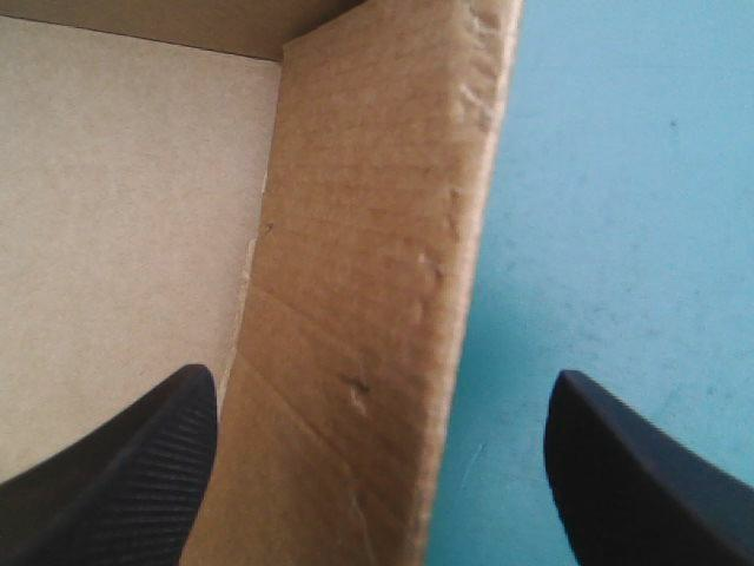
In your own frame, how far and which ways do you need to move to touch the box at x=247, y=199? Report lengths in m. A rough figure will do.
Left 0.05 m; up 0.02 m; forward 0.09 m.
